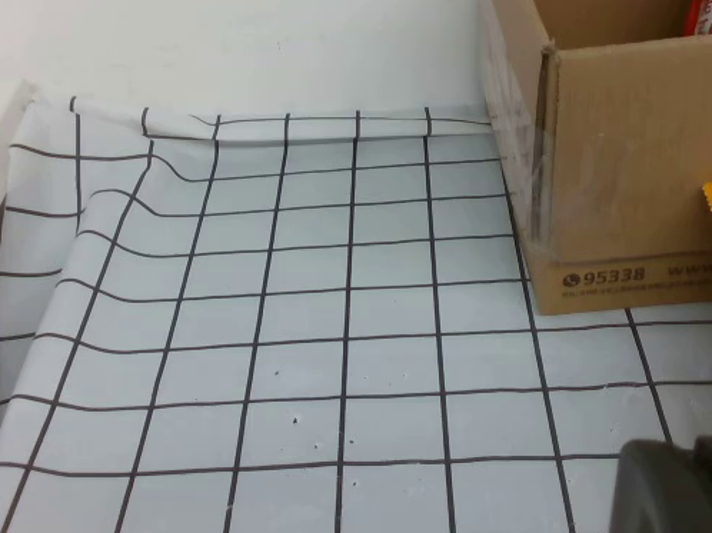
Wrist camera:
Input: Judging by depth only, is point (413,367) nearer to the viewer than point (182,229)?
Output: Yes.
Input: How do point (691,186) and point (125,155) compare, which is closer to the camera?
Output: Point (691,186).
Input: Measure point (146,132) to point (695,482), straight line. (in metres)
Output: Approximately 0.530m.
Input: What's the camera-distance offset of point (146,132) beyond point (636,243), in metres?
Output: Approximately 0.183m.
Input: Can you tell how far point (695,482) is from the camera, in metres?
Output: Approximately 0.096m.
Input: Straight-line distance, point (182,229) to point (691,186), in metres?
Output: Approximately 0.283m.
